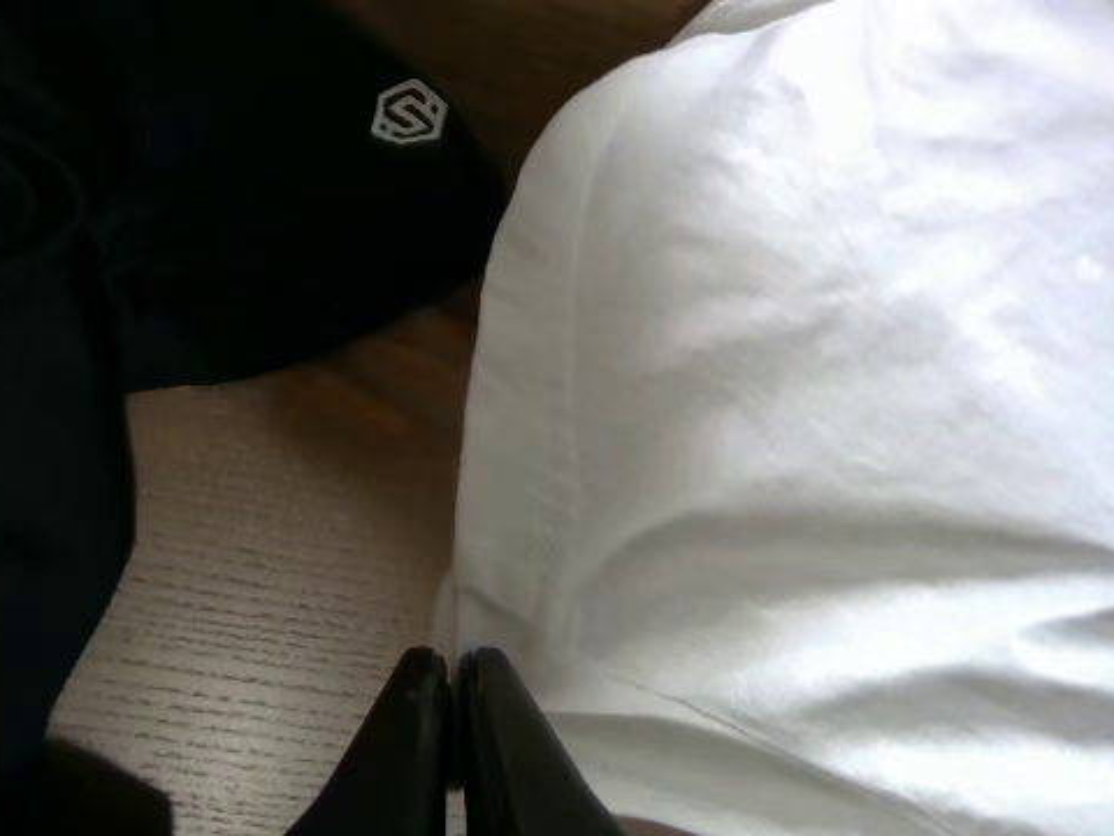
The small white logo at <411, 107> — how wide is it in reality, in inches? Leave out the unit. 0.6
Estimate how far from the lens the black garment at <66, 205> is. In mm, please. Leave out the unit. 164
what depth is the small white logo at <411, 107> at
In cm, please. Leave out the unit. 18.8
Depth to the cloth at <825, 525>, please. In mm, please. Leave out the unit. 201
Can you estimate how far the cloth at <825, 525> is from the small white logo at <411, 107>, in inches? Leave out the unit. 6.1
